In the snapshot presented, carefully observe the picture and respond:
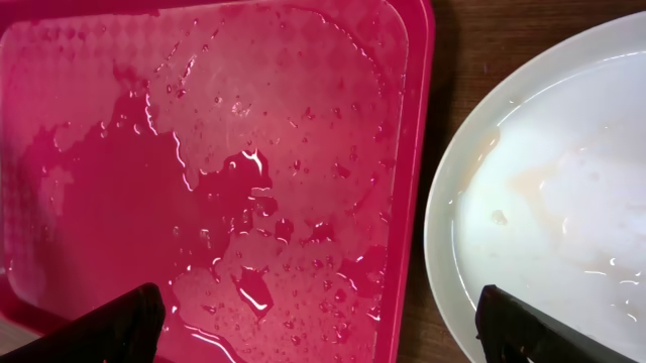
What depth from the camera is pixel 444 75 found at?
179 millimetres

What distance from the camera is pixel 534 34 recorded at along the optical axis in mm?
164

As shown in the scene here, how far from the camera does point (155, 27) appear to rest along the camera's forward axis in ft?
0.788

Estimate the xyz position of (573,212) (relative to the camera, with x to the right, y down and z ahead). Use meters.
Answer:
(0.123, 0.016, 0.158)

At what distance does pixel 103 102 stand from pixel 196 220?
0.128 metres

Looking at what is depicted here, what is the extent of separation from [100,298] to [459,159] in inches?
12.23

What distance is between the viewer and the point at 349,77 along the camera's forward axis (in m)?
0.194

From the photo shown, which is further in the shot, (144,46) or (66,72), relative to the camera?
(66,72)

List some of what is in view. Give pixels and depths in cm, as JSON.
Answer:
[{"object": "plate", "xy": [565, 213], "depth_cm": 15.9}, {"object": "tray", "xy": [203, 121], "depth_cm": 23.1}]

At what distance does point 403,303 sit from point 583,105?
13.0 cm

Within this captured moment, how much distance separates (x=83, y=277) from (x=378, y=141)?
0.938 feet

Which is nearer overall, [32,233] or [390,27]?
[390,27]

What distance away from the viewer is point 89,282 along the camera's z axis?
0.940ft

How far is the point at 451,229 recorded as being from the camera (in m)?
0.164

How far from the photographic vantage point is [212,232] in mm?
236

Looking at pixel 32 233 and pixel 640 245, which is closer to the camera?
pixel 640 245

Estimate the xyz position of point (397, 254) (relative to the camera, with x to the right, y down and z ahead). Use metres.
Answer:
(0.043, 0.042, 0.184)

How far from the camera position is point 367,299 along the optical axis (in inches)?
7.91
